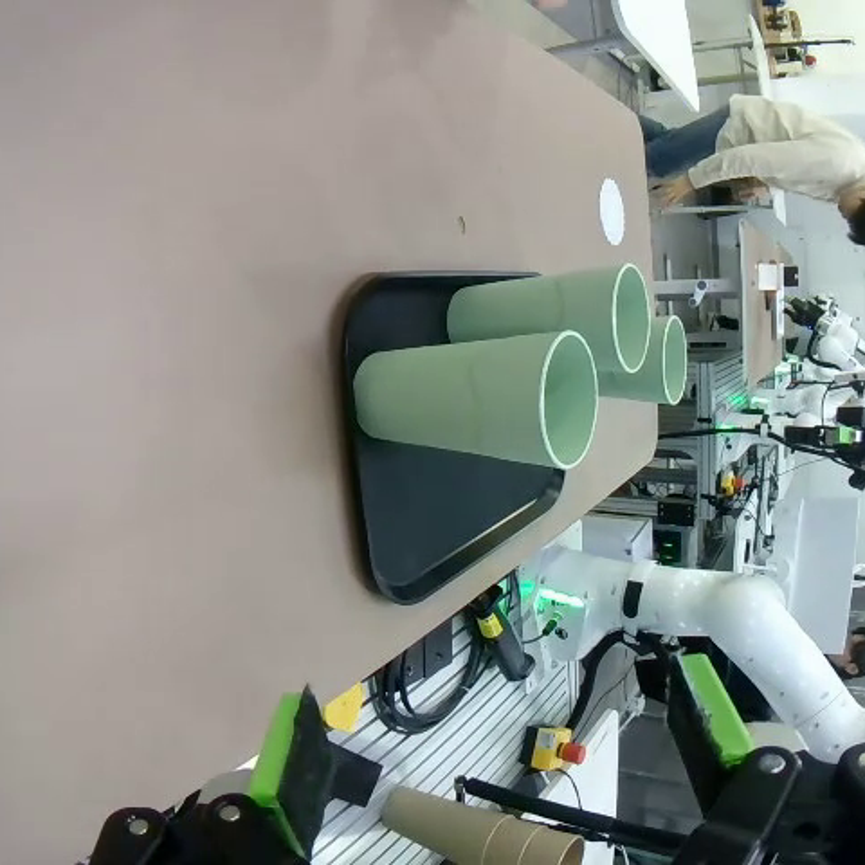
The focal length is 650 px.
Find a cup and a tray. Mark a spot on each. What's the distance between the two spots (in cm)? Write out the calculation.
Cup: pixel (604, 305), depth ≈ 46.9 cm
Tray: pixel (435, 509), depth ≈ 55.1 cm
Gap in the image plane ≈ 20.6 cm
Depth gap = 55.1 - 46.9 = 8.2 cm
Total distance = sqrt(gap in the image plane^2 + depth gap^2) = sqrt(20.6^2 + 8.2^2) = 22.2 cm
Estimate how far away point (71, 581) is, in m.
0.278
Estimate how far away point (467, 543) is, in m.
0.603
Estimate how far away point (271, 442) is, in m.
0.398
